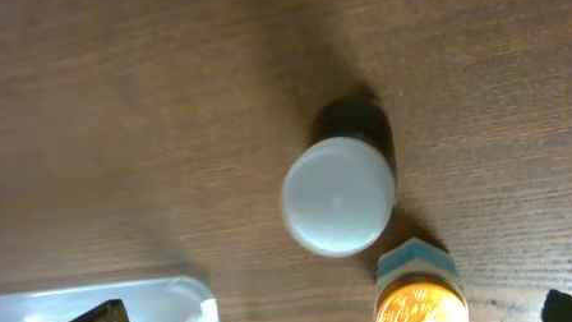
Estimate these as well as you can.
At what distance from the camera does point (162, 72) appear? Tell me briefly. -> Looks like 0.238 m.
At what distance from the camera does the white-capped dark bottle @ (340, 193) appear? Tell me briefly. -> Looks like 0.110 m.
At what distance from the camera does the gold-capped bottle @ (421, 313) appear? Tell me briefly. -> Looks like 0.172 m.
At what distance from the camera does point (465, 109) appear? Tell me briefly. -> Looks like 0.202 m.
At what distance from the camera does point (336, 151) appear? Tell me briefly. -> Looks like 0.111 m.
